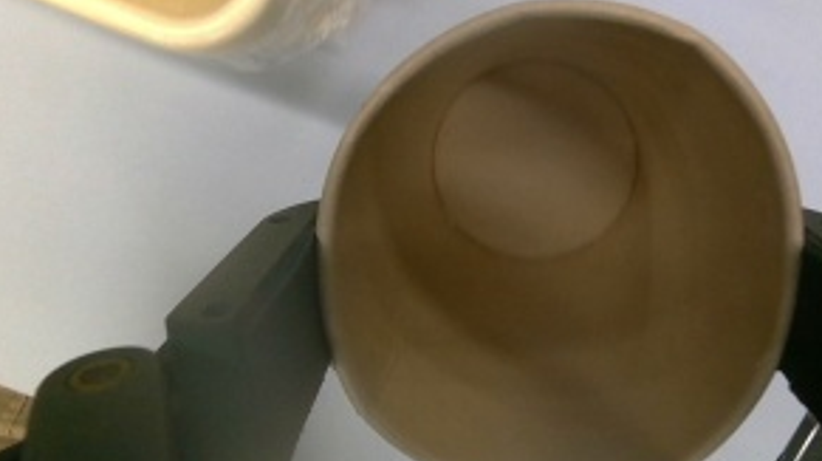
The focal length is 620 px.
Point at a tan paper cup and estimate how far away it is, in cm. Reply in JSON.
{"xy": [557, 244], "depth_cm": 17.8}
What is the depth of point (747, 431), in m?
0.385
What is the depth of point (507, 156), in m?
0.171
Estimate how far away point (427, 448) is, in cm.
9.4
